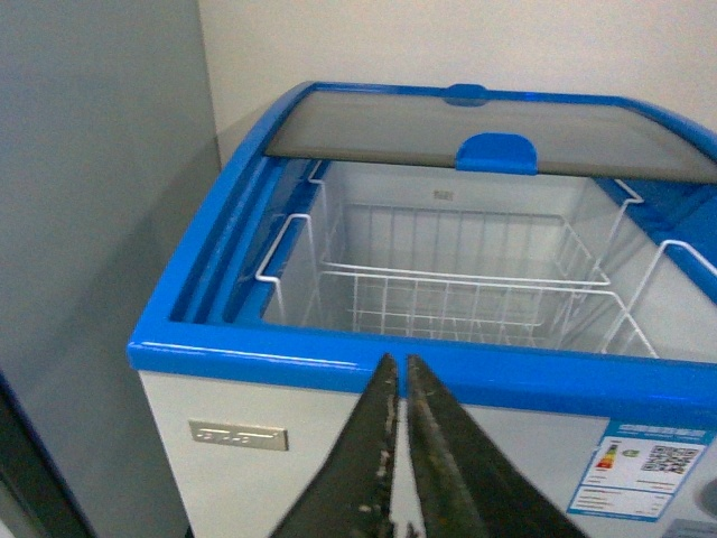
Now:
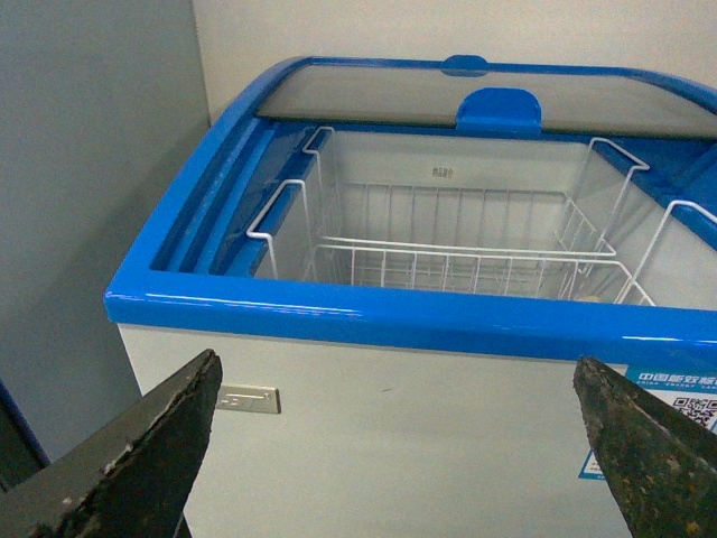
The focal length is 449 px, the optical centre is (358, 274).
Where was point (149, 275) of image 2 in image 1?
[168, 326]
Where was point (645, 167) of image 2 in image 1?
[639, 200]
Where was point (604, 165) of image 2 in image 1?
[600, 194]
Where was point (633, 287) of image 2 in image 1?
[626, 319]
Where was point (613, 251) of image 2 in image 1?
[607, 280]
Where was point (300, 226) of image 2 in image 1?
[306, 258]
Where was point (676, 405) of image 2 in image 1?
[655, 452]
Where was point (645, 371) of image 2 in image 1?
[626, 423]
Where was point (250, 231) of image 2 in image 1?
[259, 274]
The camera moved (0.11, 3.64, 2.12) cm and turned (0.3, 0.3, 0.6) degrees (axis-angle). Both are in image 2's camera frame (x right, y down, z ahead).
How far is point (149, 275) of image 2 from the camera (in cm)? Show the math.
Match in image 1: (168, 326)
Lens distortion: small
Corrected for the turn = (168, 326) rotated by (-0.3, -0.3, -0.6) degrees = (166, 331)
Shift in y = 331 - 275 = 56 px
Pixels from centre = 331 - 274 = 57 px
Depth = (focal length * move down - pixels from centre * move ahead) / shift = (449 * 3.64 - 57 * 2.12) / 56 = (1634.36 - 120.84) / 56 = 1513.52 / 56 = 27.0 cm
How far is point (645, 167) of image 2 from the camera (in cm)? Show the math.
Match in image 1: (639, 200)
Lens distortion: small
Corrected for the turn = (639, 200) rotated by (-0.3, -0.3, -0.6) degrees = (635, 200)
Shift in y = 200 - 167 = 33 px
Pixels from centre = 200 - 274 = -74 px
Depth = (focal length * move down - pixels from centre * move ahead) / shift = (449 * 3.64 - (-74) * 2.12) / 33 = (1634.36 - (-156.88)) / 33 = 1791.24 / 33 = 54.3 cm
